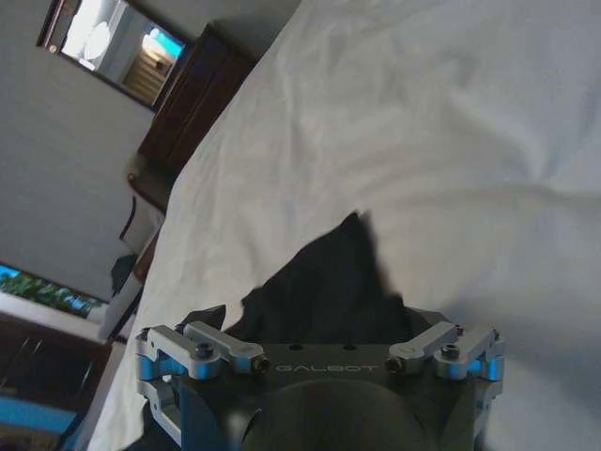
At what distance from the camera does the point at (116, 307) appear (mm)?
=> About 3443 mm.
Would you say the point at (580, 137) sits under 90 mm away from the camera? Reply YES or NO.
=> NO.
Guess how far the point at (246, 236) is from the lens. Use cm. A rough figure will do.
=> About 55 cm.
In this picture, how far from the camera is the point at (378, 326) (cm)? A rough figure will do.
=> About 25 cm.
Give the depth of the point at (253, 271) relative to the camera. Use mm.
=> About 485 mm.
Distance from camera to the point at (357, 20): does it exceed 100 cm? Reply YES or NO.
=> NO.
